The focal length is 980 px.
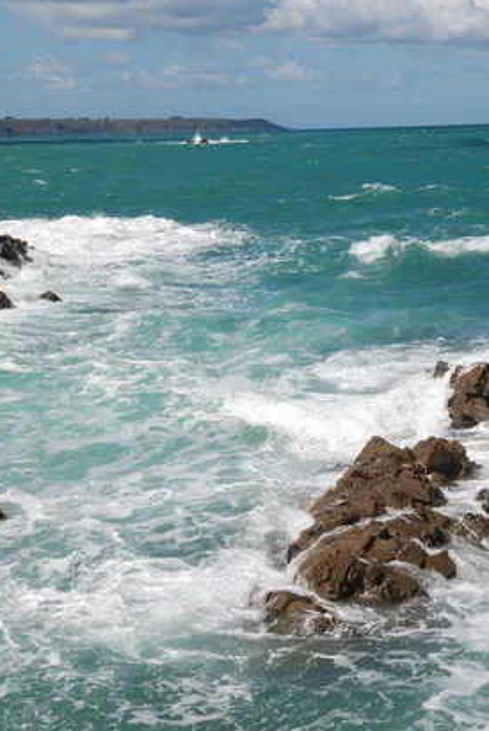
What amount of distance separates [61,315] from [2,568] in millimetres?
16857

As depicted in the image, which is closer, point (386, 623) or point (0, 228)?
point (386, 623)

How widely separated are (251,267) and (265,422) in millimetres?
19389

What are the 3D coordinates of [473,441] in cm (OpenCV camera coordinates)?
(451, 150, 1927)

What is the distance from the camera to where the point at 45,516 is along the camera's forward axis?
16.4m

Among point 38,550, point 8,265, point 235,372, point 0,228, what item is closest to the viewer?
point 38,550

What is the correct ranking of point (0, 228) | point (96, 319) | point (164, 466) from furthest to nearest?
point (0, 228)
point (96, 319)
point (164, 466)

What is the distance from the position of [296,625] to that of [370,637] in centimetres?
97

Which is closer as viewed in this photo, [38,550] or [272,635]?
[272,635]

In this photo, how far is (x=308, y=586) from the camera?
13.6 metres

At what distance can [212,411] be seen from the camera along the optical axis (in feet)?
70.3

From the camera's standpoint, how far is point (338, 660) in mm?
11991

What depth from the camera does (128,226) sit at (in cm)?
5241

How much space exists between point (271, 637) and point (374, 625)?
1.35m

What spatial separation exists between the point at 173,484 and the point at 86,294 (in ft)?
58.1

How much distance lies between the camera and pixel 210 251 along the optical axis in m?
44.2

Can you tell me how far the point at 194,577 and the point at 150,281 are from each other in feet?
76.9

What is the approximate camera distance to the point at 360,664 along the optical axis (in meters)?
11.9

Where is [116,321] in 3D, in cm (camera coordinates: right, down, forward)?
(-388, -135, 2997)

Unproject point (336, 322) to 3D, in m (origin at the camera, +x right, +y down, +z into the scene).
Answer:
(2.74, -1.27, 29.08)

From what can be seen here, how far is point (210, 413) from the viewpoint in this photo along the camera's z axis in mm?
21325

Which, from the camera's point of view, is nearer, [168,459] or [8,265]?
[168,459]

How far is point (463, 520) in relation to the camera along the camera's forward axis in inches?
593
